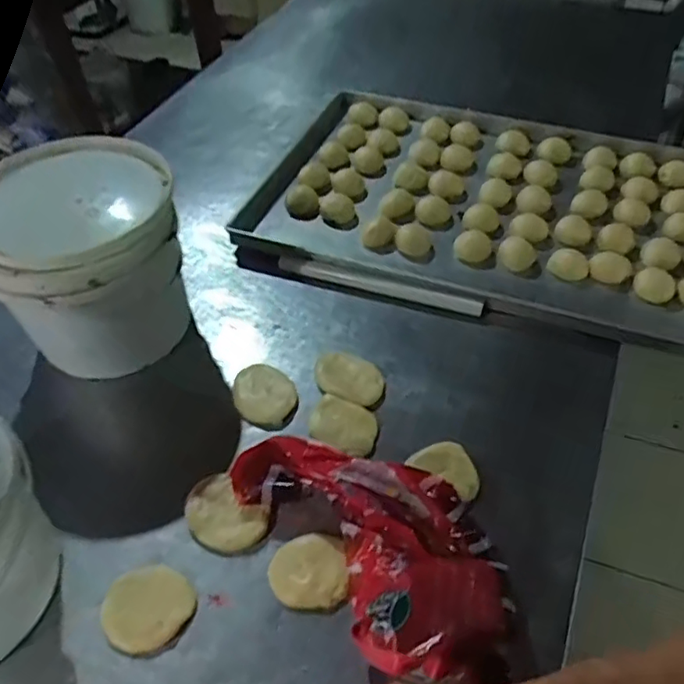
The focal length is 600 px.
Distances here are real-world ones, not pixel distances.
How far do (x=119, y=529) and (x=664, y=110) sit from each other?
237.8 cm

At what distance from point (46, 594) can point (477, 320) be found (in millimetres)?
571

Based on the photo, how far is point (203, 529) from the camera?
595 mm

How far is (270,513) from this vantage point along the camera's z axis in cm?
59.5

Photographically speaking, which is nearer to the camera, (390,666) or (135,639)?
(390,666)

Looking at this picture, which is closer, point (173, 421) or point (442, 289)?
point (173, 421)

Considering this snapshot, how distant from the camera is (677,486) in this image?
1.487m

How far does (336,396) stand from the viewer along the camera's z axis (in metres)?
0.691

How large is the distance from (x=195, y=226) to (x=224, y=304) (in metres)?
0.189

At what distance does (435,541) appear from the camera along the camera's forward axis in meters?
0.533

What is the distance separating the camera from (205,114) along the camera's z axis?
1204mm

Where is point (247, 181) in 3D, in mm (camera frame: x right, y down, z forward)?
(-155, -262, 1017)

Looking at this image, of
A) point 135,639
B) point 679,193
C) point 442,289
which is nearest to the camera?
point 135,639

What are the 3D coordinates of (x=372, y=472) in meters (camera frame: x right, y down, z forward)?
(0.029, 0.124, 0.558)

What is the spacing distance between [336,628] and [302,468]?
0.154 metres

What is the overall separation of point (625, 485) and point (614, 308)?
885 mm

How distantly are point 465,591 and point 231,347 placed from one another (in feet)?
1.426

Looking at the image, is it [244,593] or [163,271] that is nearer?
[244,593]

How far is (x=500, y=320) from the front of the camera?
77.2cm

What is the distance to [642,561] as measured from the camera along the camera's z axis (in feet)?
4.882

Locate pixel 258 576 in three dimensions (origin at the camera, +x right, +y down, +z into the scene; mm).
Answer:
(-80, 226, 564)

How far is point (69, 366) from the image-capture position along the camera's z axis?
2.435 feet

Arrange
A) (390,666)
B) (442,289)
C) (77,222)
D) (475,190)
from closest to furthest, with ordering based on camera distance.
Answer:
1. (390,666)
2. (77,222)
3. (442,289)
4. (475,190)
